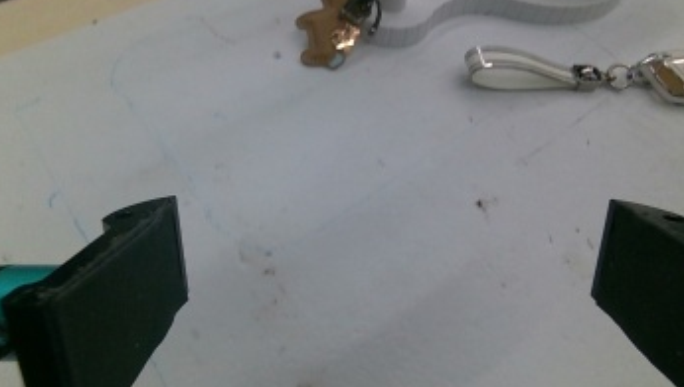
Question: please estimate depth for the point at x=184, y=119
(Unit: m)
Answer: 0.245 meters

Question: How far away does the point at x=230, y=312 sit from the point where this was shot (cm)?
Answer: 19.3 centimeters

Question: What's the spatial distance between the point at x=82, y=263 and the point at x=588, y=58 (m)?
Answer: 0.323 meters

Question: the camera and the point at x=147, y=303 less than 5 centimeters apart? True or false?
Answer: False

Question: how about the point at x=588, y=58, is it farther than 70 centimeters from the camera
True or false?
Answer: False

